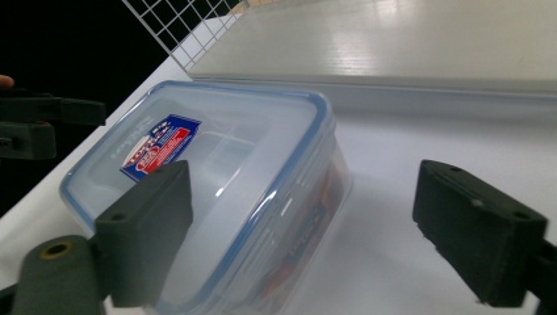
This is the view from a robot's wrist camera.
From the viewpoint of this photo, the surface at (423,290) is 13.1 centimetres away.
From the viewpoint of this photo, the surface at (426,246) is 14.1 centimetres away.
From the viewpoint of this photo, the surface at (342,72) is 23.4 centimetres away.
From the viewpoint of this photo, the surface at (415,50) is 21.0 centimetres away.
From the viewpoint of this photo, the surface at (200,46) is 44.8 centimetres away.
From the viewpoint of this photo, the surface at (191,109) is 19.3 centimetres away.
